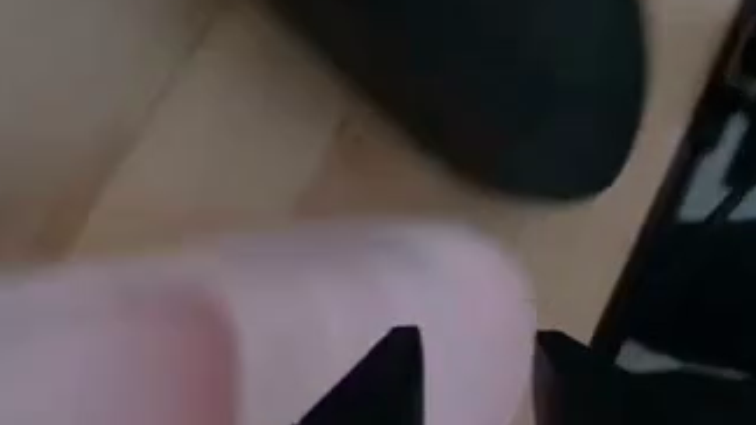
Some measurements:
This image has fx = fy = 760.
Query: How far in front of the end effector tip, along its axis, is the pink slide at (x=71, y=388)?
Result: Around 38 millimetres.
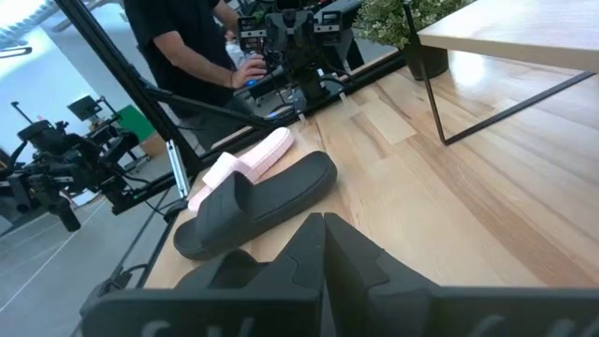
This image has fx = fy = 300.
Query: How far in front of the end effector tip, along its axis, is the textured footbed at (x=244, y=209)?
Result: Around 273 millimetres.
